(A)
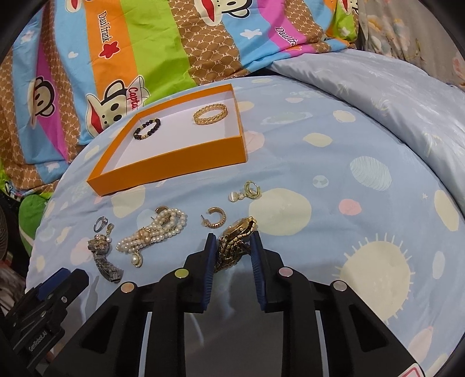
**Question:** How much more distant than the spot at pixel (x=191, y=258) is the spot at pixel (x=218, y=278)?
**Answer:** Approximately 0.8 inches.

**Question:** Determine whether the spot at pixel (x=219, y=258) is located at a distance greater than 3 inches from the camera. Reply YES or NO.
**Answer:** YES

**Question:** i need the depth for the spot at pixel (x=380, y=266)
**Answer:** Roughly 3.4 inches from the viewpoint.

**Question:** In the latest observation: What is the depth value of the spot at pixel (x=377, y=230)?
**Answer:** I'd estimate 4.1 inches.

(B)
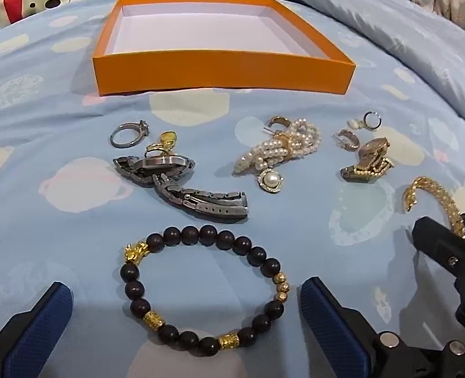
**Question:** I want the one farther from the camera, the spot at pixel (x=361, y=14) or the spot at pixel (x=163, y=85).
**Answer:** The spot at pixel (x=361, y=14) is farther.

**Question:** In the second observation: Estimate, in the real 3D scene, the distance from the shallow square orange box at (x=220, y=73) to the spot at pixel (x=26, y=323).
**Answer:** The distance is about 7.5 inches.

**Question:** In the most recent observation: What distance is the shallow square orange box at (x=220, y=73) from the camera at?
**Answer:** 7.6 inches or so.

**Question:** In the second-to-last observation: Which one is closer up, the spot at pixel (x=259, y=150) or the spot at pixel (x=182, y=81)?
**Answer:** It looks like the spot at pixel (x=259, y=150) is nearer.

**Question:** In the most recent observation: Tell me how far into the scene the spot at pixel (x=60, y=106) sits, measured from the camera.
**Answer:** I'd estimate 6.8 inches.

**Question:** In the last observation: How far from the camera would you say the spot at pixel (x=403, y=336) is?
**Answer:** Roughly 4.3 inches from the viewpoint.

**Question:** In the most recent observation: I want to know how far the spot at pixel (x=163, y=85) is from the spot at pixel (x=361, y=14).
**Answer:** Roughly 15.6 inches in a straight line.

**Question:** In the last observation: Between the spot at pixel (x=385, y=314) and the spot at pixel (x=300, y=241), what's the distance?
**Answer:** Somewhere around 2.4 inches.

